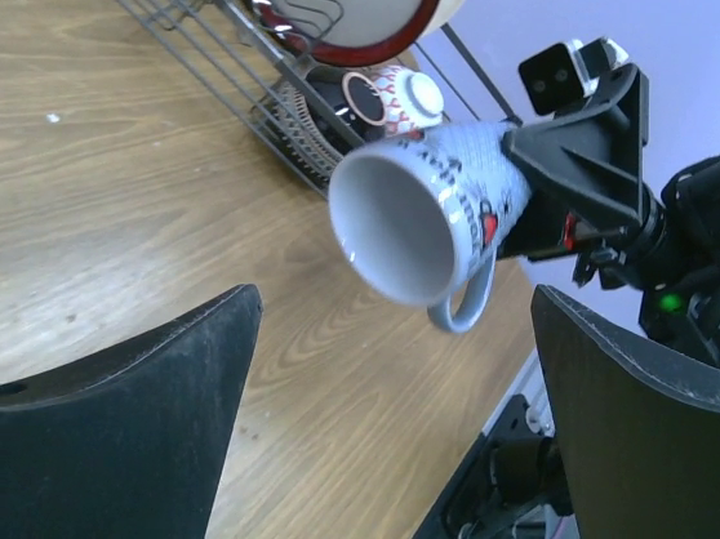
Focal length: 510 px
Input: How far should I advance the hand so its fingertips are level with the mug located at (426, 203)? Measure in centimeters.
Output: ~5.4cm
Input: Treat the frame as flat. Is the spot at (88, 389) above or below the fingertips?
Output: below
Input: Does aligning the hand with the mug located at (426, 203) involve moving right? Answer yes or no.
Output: yes
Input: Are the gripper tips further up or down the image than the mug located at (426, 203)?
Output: down
